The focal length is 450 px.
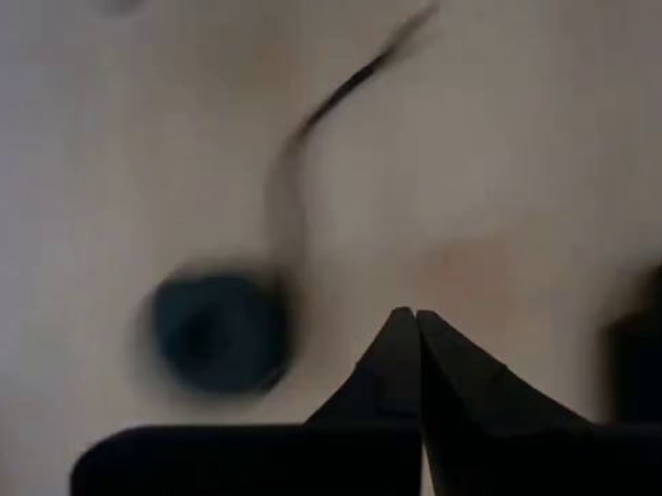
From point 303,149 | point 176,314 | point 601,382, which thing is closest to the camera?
point 601,382

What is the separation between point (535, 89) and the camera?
0.669ft

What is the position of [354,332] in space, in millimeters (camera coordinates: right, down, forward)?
(13, 44, 234)

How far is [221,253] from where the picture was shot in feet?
0.844

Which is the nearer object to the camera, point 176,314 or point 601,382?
point 601,382

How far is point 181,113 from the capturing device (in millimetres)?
262

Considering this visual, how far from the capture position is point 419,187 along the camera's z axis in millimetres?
223

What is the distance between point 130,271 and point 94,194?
0.052m

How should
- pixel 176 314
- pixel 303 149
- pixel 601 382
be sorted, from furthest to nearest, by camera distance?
pixel 176 314, pixel 303 149, pixel 601 382

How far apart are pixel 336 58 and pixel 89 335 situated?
0.218m

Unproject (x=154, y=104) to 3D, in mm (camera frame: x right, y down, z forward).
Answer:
(-100, -82, 267)

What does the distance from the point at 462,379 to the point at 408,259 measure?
15.9 cm

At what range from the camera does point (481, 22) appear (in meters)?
0.210

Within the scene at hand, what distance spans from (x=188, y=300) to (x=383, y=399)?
21.9cm

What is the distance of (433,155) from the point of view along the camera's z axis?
8.66 inches

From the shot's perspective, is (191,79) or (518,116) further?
(191,79)

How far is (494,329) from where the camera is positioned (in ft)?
0.696

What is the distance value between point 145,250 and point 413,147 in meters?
0.165

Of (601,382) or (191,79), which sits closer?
(601,382)

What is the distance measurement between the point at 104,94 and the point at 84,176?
5.0cm

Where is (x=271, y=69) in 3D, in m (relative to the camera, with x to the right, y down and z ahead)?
(-0.031, -0.095, 0.244)

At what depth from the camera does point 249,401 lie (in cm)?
25.3

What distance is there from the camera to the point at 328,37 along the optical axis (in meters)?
0.234
